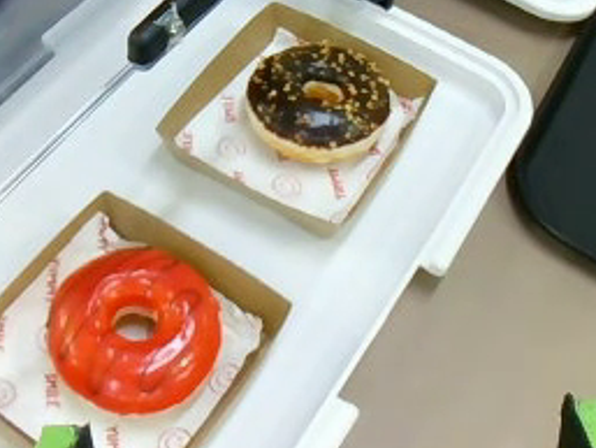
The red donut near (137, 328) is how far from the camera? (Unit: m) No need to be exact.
I'd say 0.44 metres.
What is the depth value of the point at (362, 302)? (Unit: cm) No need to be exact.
Approximately 48 centimetres.
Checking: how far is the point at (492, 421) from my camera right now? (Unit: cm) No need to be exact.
The camera is 46 centimetres from the point at (492, 421).
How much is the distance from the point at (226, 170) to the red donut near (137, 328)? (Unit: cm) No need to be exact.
The distance is about 13 centimetres.
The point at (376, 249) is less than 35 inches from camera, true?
yes
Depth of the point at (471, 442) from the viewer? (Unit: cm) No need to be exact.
Looks like 45 centimetres.
